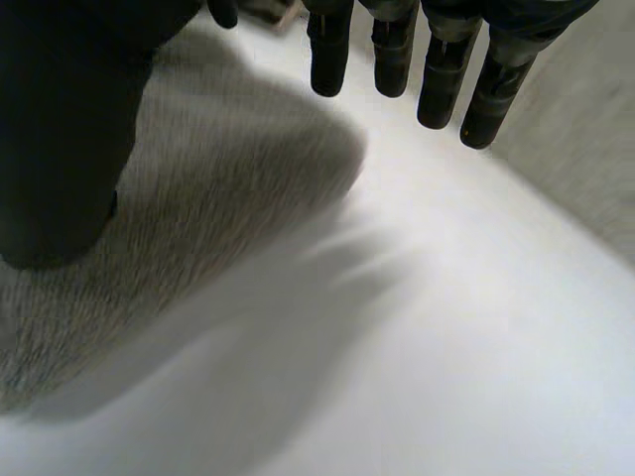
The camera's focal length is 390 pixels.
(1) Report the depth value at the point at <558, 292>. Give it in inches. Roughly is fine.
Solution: 13 inches
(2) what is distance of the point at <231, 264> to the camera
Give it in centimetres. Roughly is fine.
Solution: 19 centimetres
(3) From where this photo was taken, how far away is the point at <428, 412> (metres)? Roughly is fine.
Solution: 0.18 metres
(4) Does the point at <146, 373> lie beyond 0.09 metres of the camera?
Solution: yes
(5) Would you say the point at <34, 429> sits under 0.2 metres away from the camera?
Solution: yes
